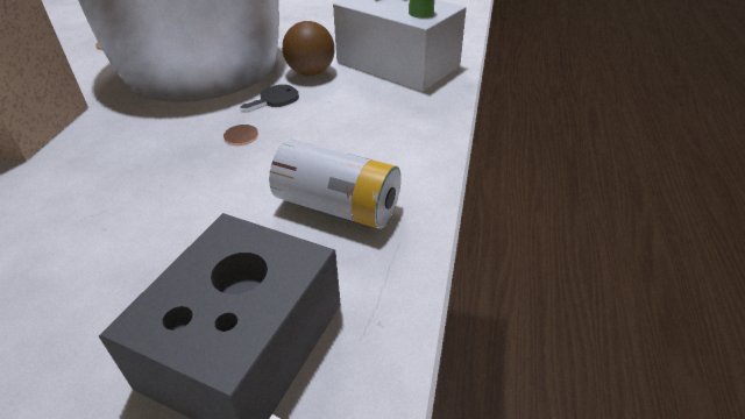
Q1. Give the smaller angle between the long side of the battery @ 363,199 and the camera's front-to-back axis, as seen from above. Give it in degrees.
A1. 64

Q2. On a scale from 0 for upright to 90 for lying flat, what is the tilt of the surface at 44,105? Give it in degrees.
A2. 0

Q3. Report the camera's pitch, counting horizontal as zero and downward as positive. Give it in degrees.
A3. 41

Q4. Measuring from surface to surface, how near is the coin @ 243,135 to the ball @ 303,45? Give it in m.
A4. 0.067

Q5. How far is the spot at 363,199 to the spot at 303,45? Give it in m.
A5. 0.172

